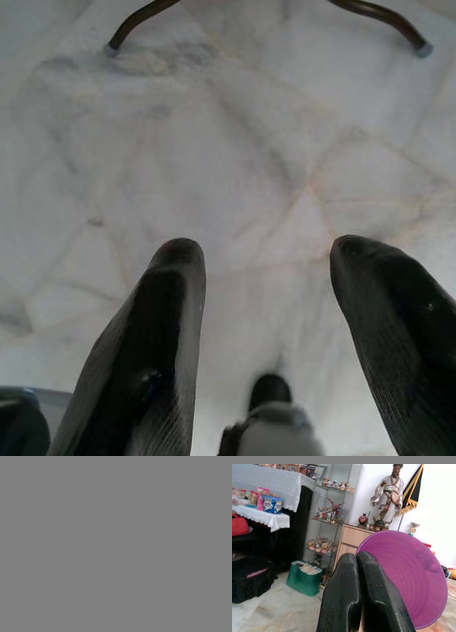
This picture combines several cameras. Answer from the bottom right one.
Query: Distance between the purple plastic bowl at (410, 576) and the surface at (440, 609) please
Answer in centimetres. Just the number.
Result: 4.0
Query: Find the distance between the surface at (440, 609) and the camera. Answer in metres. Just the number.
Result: 0.102
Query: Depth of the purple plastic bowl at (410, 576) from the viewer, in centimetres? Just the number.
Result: 13.8
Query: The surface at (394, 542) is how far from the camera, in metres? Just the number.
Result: 0.139
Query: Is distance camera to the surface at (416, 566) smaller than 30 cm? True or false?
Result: true
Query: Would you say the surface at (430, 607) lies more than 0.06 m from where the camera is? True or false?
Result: true
